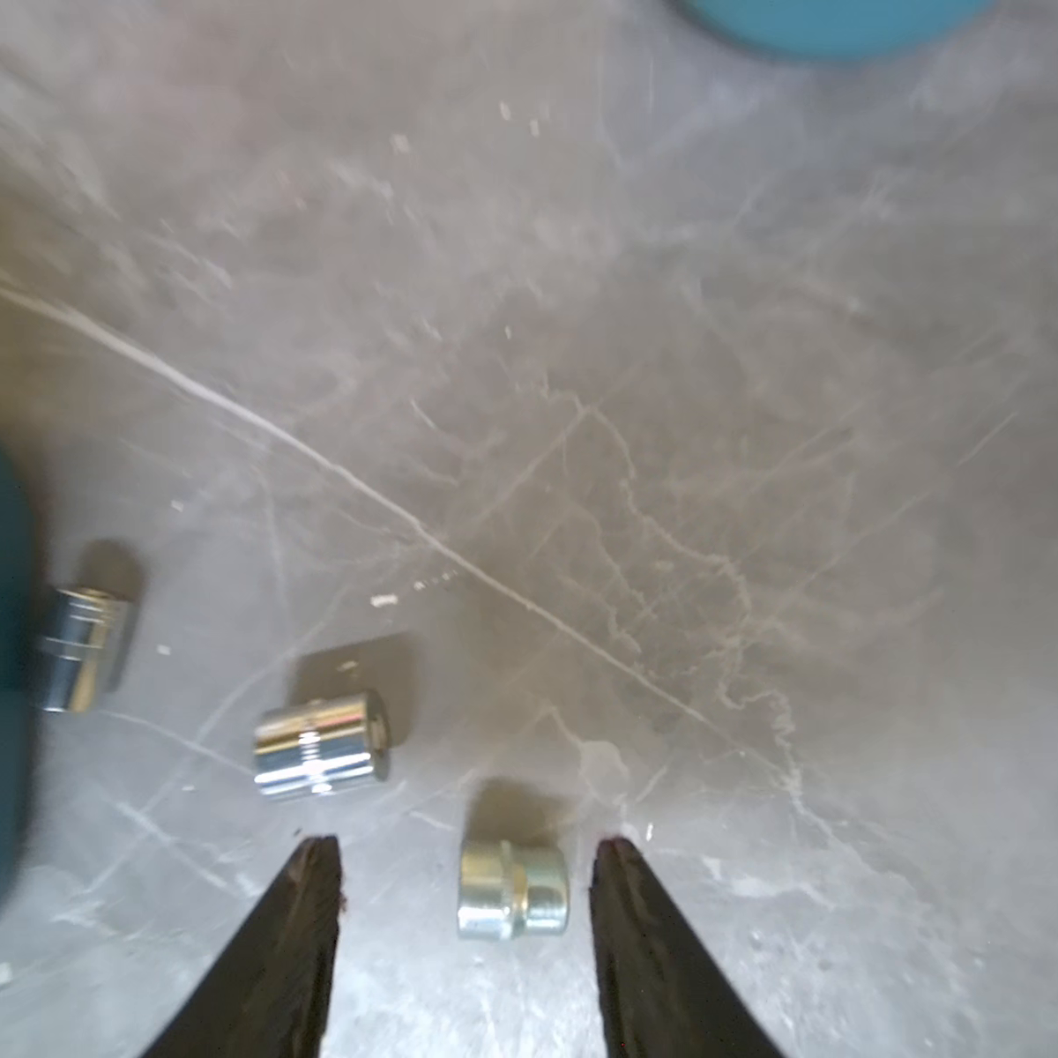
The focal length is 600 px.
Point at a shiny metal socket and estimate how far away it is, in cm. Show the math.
Location: (516, 894)
Opposite edges: (458, 890), (569, 890)
Size in pixels = 569 - 458 = 111 px
Real size ≈ 2.5 cm
Depth = focal length × real size / size in pixels = 600 × 2.5 / 111 = 13.5 cm
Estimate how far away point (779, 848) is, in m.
0.136
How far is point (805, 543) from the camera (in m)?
0.142
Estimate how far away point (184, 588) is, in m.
0.154
